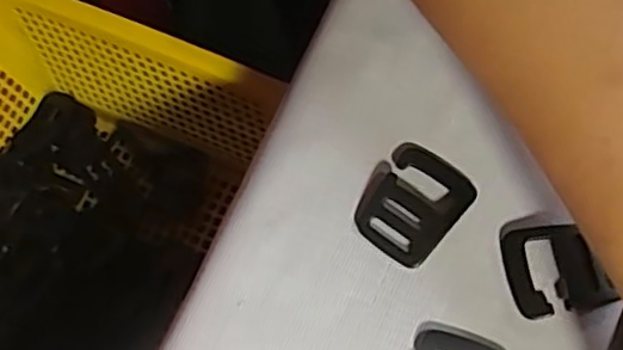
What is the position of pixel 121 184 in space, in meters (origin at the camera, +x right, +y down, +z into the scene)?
(-0.121, 0.005, 0.464)

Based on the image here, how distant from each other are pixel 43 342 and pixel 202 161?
0.14 meters

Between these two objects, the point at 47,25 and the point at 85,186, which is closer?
the point at 47,25

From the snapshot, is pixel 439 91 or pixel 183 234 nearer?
pixel 439 91

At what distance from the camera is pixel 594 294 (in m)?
0.26

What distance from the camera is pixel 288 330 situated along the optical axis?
264 mm

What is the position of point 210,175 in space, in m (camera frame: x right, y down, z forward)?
(-0.063, -0.001, 0.458)

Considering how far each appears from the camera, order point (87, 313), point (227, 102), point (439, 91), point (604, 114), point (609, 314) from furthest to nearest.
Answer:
point (87, 313)
point (227, 102)
point (439, 91)
point (609, 314)
point (604, 114)

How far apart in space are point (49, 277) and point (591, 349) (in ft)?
1.04

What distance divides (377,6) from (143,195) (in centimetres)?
22.3

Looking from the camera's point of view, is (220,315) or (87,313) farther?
(87,313)

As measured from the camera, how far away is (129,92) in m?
0.44

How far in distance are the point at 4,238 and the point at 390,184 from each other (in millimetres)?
278

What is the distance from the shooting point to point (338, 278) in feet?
0.88

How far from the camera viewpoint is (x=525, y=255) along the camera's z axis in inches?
10.60

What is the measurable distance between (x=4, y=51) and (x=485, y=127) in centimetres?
32.4

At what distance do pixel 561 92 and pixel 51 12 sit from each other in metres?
0.31

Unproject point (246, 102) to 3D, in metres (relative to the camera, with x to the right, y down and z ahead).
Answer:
(-0.034, -0.039, 0.381)

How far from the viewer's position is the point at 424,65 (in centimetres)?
29.5

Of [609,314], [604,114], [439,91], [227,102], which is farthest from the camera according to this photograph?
[227,102]

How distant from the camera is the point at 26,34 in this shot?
442 millimetres

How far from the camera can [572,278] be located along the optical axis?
0.26 metres

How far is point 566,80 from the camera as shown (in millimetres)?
204
